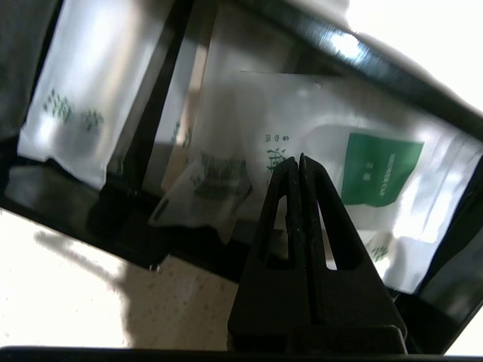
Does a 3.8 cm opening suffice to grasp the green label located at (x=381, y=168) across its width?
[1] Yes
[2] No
1
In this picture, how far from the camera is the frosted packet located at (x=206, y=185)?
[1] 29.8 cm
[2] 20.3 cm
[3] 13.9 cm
3
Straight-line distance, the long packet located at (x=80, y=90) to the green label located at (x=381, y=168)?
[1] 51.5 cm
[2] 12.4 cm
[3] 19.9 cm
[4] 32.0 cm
2
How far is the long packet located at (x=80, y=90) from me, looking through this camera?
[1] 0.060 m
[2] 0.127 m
2
